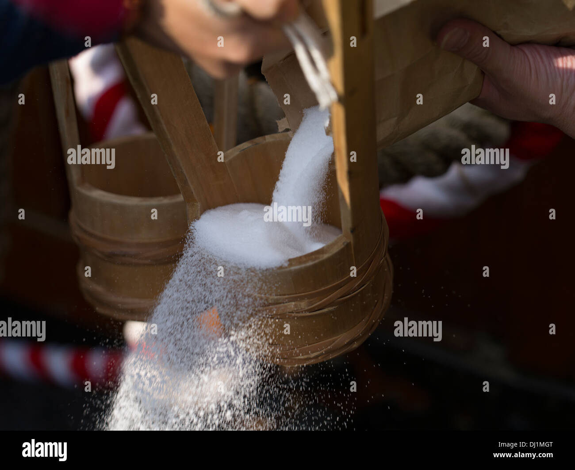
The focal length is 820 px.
distance camera the wooden bucket at (121, 215)
Measure in m. Estimated at 0.805m.
the wooden slat at (178, 124), width
Measure in m. 0.041m, roughly.
Work out how far the woven bamboo band at (331, 303) is from the camera's viewpoint. Measure in m. It's 0.636m away.
